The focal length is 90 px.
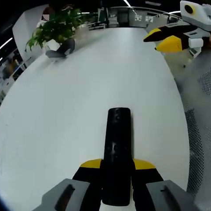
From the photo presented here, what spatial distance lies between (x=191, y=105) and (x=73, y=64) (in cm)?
39.0

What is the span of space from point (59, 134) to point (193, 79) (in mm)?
315

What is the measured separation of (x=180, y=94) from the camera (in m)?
0.171

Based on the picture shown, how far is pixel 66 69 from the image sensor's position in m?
0.306

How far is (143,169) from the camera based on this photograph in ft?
0.239

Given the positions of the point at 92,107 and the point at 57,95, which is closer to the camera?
the point at 92,107

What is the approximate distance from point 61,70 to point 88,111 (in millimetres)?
242

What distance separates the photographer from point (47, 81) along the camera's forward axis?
11.41 inches

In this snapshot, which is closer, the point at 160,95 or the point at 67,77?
the point at 160,95

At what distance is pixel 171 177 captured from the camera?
0.079 metres

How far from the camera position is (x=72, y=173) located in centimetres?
11.2

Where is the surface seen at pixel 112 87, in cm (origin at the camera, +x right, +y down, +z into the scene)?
(1.4, -4.0, 20.3)

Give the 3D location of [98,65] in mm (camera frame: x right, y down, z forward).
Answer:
(-24, -124, 272)

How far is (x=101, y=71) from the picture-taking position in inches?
9.74

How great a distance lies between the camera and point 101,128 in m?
0.151

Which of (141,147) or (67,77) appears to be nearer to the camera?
(141,147)

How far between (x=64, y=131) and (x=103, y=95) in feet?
0.339
